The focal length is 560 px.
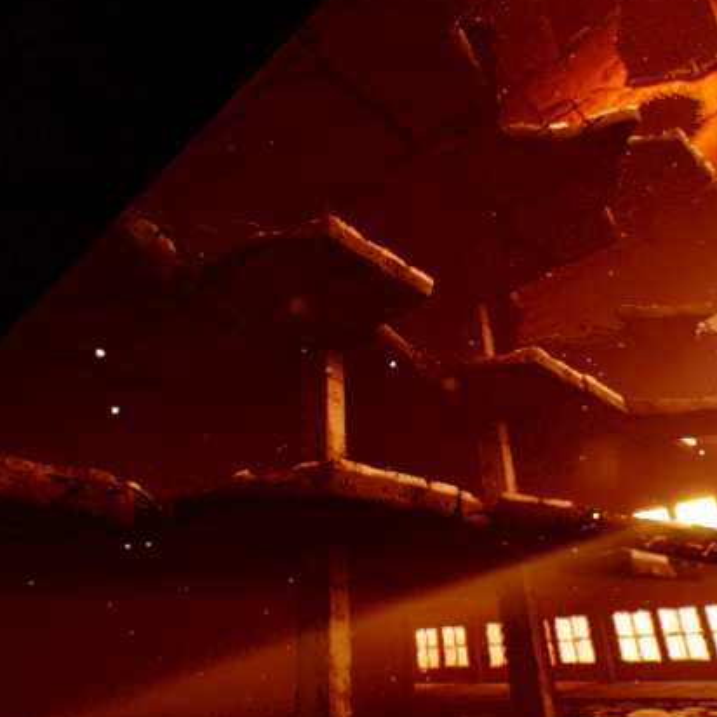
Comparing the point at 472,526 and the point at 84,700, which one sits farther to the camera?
the point at 84,700

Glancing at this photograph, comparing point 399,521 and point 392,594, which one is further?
point 392,594

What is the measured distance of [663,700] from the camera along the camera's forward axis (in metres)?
12.7

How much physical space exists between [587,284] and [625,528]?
44.6ft

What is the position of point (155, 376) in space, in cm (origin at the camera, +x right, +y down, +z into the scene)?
(-343, 29, 968)

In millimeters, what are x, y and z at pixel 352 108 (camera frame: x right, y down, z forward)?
(-79, -3835, 8473)

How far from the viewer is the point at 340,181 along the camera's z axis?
32.4 ft

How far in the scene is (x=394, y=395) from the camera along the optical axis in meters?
10.9

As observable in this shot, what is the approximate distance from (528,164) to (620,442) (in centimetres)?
820

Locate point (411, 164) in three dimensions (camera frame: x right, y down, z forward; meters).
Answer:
(0.92, -3.33, 9.43)

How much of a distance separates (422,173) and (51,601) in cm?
1131

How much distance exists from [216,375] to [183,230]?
124 inches

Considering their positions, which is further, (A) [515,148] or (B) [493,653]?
(B) [493,653]

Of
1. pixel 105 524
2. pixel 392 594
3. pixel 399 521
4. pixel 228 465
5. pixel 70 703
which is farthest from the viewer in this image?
pixel 392 594

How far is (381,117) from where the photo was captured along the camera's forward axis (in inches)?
344

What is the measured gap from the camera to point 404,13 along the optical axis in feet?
23.4

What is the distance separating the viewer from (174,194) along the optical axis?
394 inches

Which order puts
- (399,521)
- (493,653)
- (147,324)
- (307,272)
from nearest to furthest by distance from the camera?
(399,521) < (307,272) < (147,324) < (493,653)

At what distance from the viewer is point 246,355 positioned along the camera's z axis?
908 cm

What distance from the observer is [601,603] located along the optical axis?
61.2ft

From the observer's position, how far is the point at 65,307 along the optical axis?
7694 mm

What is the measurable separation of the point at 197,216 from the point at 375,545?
6.74 metres

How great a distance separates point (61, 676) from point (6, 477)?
9.48 m
